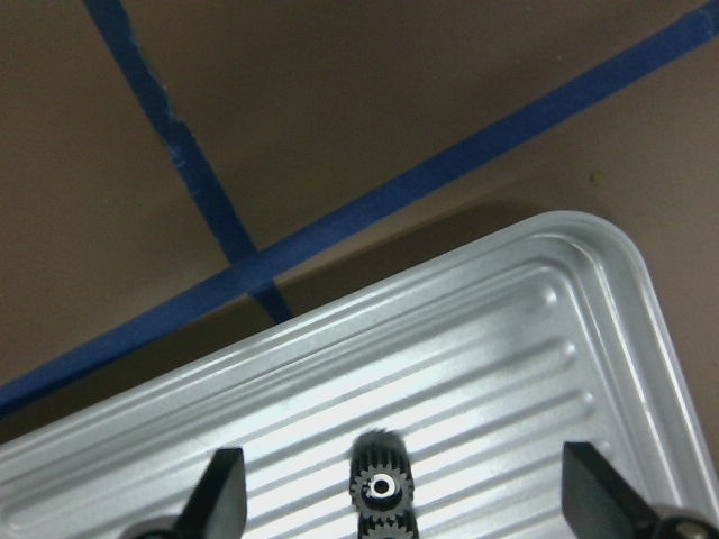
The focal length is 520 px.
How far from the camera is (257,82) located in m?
0.161

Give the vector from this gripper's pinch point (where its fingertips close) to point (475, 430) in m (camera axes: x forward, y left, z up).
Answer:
(0.020, -0.027, 0.002)

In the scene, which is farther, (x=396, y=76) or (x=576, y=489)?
(x=396, y=76)

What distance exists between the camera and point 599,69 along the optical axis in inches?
6.39

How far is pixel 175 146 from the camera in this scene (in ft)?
0.538

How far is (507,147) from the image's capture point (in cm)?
16.6

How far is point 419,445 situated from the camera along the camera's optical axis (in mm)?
180

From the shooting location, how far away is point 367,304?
0.556 feet

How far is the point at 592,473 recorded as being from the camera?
0.413 feet

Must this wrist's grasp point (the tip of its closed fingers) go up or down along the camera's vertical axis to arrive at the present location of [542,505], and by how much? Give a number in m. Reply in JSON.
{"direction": "down", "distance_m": 0.026}

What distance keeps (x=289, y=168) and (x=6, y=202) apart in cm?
9.1

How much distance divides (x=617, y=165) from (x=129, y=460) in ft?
0.620

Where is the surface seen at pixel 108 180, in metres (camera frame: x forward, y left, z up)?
(0.165, 0.080, 0.028)

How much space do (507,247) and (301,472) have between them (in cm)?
10.3

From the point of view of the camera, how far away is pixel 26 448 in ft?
0.560

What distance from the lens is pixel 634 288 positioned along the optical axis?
0.173 metres

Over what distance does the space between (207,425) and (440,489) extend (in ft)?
0.275

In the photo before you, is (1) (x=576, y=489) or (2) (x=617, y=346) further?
(2) (x=617, y=346)

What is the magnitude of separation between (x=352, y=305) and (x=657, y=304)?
0.102 metres

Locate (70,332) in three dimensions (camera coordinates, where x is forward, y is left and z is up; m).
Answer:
(0.173, 0.097, -0.021)

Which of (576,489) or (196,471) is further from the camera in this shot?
(196,471)

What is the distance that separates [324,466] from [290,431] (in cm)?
1.7

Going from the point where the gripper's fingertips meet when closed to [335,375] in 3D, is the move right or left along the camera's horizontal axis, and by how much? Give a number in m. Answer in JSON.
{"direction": "left", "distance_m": 0.021}

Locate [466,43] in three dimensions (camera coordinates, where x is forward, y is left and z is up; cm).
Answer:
(16.0, -3.2, 7.0)

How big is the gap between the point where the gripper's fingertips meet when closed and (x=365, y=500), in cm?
2.3
